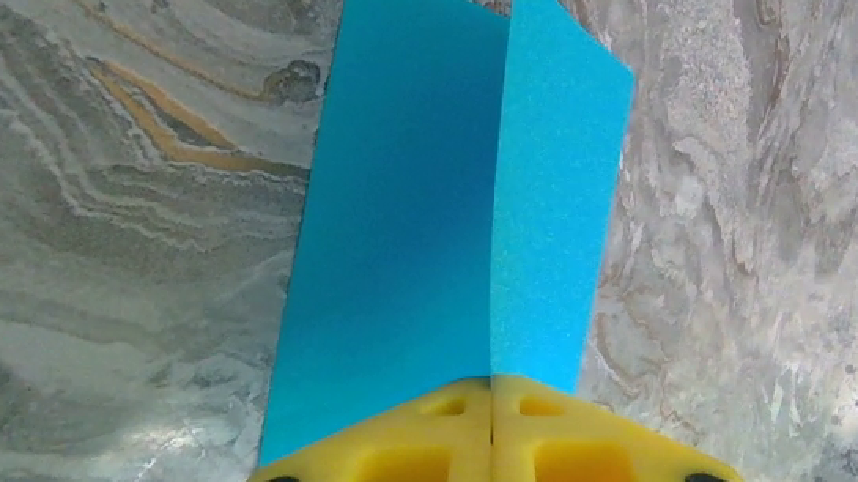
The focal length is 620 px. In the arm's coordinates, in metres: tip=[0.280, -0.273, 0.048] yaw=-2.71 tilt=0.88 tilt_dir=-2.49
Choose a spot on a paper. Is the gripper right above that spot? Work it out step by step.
Paper: at (438, 191)
Spot straight below the gripper: (362, 344)
Offset right in the image ≈ 0.017 m
Offset up in the image ≈ 0.025 m
Image right, in the arm's axes = (cos(yaw), sin(yaw)) = (cos(-2.71), sin(-2.71)) = (-0.908, -0.418)
Image up, in the arm's axes = (-sin(yaw), cos(yaw)) = (0.418, -0.908)
Move = offset right × image right + offset up × image up = 0.017 × (-0.908, -0.418) + 0.025 × (0.418, -0.908) = (-0.005, -0.030) m
Target = tip + move = (0.280, -0.273) + (-0.005, -0.030) = (0.275, -0.303) m
Length of the move = √((-0.005)² + (-0.030)²) = 0.030 m
Lined up (within 0.02 m)? 0.030 ≥ 0.02, so no
